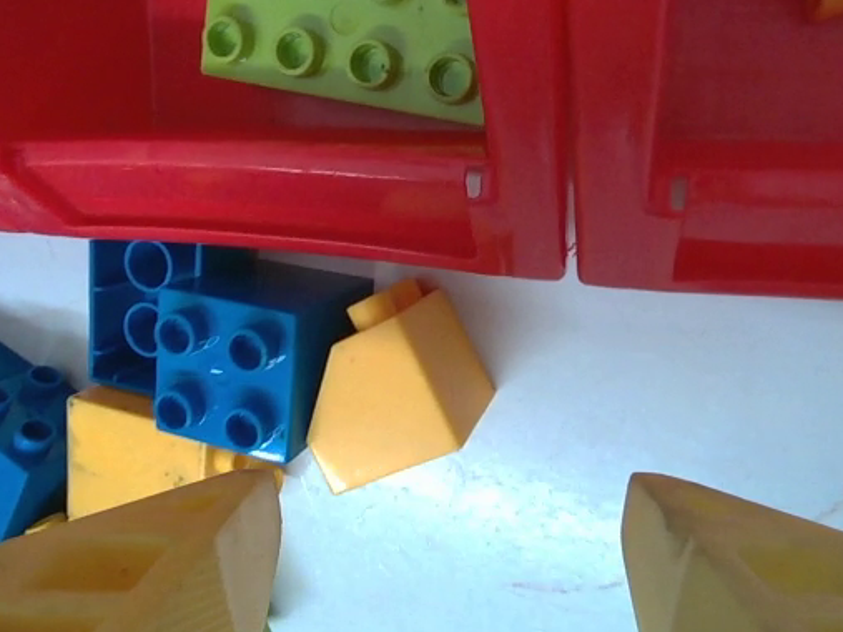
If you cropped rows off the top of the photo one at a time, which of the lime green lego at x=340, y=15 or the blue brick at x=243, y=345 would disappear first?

the lime green lego

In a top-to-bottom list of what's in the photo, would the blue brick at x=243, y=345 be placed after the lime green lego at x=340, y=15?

yes

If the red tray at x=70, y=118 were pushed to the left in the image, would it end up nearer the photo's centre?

no

